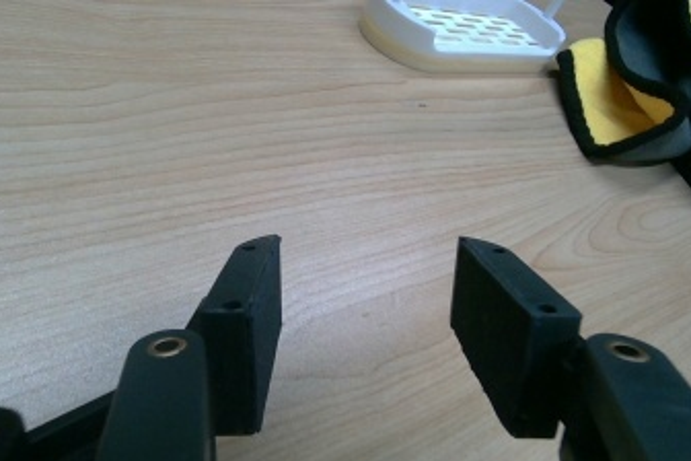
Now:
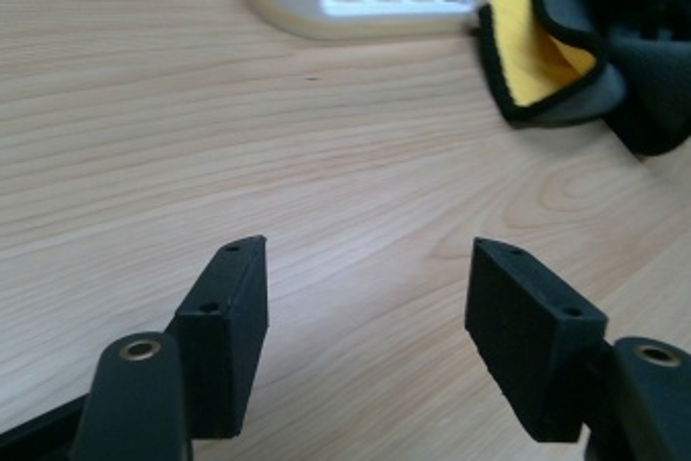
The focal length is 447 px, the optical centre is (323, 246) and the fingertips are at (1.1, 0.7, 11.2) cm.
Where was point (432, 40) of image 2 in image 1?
[519, 78]
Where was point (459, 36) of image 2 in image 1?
[540, 76]
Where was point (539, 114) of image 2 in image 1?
[618, 153]
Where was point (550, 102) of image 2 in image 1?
[630, 144]
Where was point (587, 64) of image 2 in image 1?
[665, 112]
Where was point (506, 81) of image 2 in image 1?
[586, 121]
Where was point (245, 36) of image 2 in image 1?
[365, 63]
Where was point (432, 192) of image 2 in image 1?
[528, 212]
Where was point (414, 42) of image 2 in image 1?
[504, 79]
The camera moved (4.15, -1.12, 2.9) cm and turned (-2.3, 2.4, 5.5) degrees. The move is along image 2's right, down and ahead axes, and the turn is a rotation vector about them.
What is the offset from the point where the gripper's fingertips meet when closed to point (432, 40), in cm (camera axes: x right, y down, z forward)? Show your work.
Same point in image 1: (519, 78)
Lens distortion: small
Corrected for the turn = (519, 78) rotated by (2.3, -2.4, -5.5) degrees = (482, 43)
Shift in x = 482 - 432 = 50 px
Pixels from centre = 482 - 323 = 159 px
Depth = (focal length * move right - pixels from centre * move ahead) / shift = (447 * 4.15 - 159 * 2.9) / 50 = (1855.05 - 461.1) / 50 = 1393.95 / 50 = 27.9 cm
Right of the camera = (x - centre x) * depth / focal length = (432 - 323) * 27.9 / 447 = 6.8 cm
Down from the camera = (y - centre y) * depth / focal length = (40 - 246) * 27.9 / 447 = -12.9 cm
Offset = (right, down, depth) - fingertips = (6.8, -12.9, 27.9) - (1.1, 0.7, 11.2) = (5.7, -13.6, 16.7) cm
Between the fingers? no
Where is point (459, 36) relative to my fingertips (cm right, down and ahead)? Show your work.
Same point in image 1: (540, 76)
Lens distortion: small
Corrected for the turn = (540, 76) rotated by (2.3, -2.4, -5.5) degrees = (503, 39)
Shift in x = 503 - 459 = 44 px
Pixels from centre = 503 - 323 = 180 px
Depth = (focal length * move right - pixels from centre * move ahead) / shift = (447 * 4.15 - 180 * 2.9) / 44 = (1855.05 - 522) / 44 = 1333.05 / 44 = 30.3 cm
Right of the camera: about 9.3 cm
Down from the camera: about -14.4 cm
Offset = (right, down, depth) - fingertips = (9.3, -14.4, 30.3) - (1.1, 0.7, 11.2) = (8.2, -15.1, 19.1) cm
Between the fingers? no
